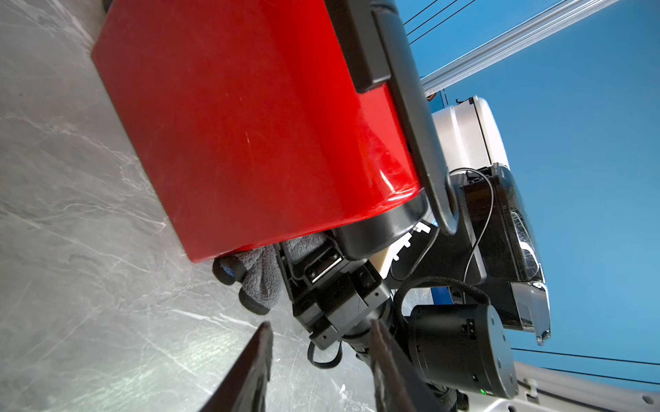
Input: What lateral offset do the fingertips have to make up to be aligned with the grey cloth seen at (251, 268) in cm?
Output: 5.2 to the left
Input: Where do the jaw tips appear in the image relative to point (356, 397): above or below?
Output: above
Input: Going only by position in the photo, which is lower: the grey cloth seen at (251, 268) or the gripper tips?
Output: the gripper tips
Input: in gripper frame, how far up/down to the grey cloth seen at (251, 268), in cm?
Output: 2.7 down
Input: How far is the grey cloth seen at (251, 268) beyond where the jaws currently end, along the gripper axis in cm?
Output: 6.6
